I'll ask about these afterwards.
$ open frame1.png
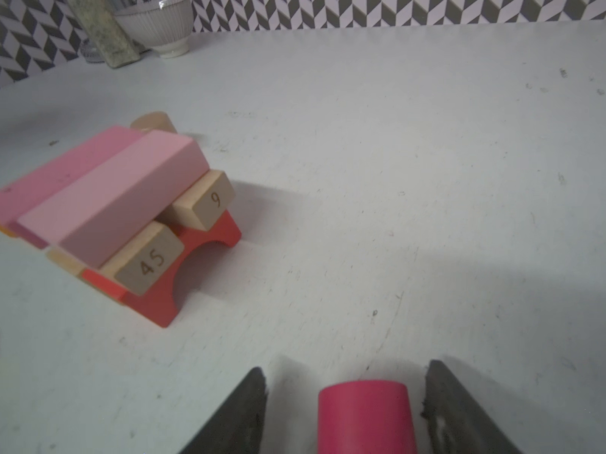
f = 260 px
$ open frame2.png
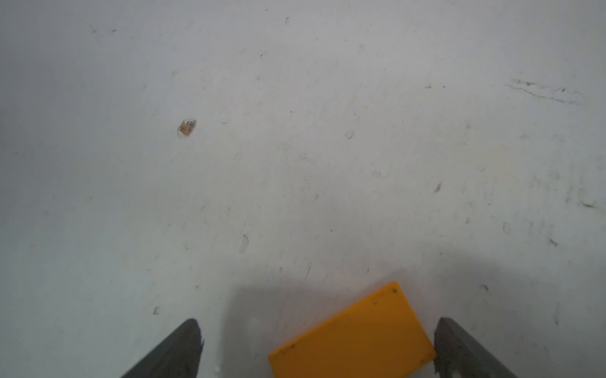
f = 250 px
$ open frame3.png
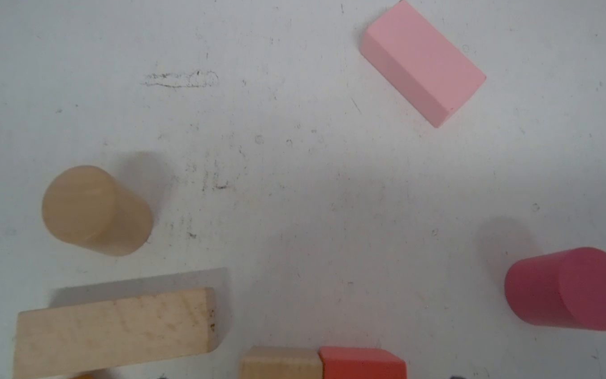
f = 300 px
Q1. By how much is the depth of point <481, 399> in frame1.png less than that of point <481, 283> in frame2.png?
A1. 2.1 cm

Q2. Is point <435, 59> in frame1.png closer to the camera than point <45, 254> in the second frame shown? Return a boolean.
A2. false

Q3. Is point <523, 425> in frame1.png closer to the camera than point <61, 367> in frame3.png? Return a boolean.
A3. true

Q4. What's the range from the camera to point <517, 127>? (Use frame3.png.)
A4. 16.5 cm

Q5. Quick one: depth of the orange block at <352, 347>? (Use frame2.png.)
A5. 8.6 cm

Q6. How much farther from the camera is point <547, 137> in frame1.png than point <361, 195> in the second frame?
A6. 3.2 cm

